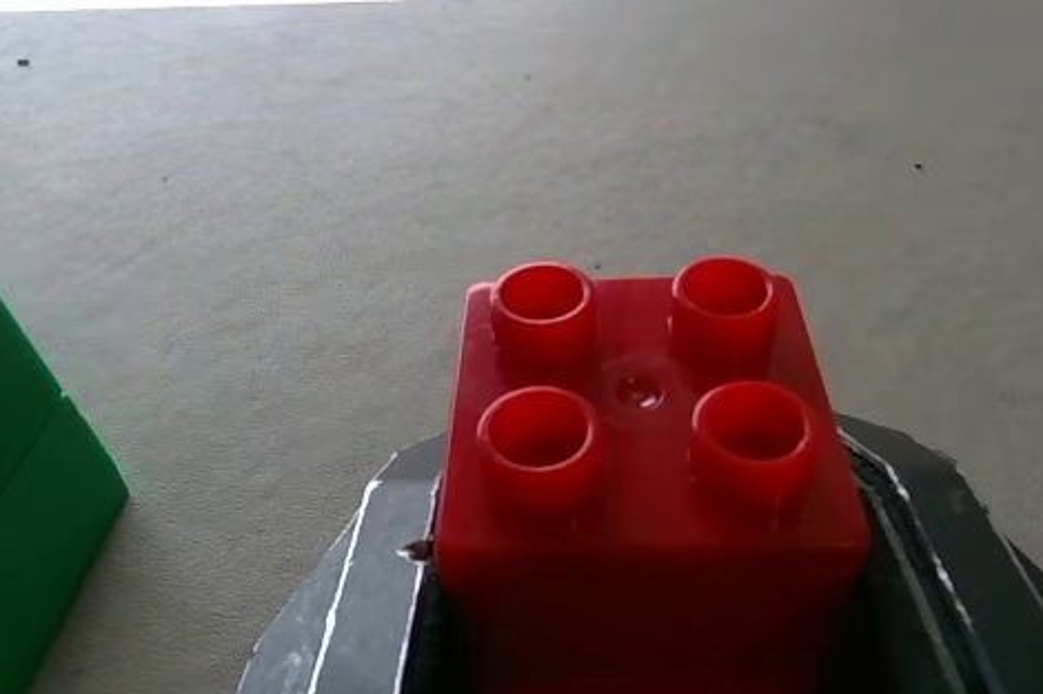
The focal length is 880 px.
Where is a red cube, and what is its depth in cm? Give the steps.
Location: (651, 533)
Opposite edges: (437, 515), (859, 509)
Apparent size = √((859 − 437)² + (515 − 509)²) = 422 px
True size ≈ 3.1 cm
Distance = focal length × true size ÷ apparent size = 880 × 3.1 ÷ 422 = 6.5 cm
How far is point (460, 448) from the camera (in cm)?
6.9
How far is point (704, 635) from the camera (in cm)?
6.8
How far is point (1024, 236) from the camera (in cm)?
13.6
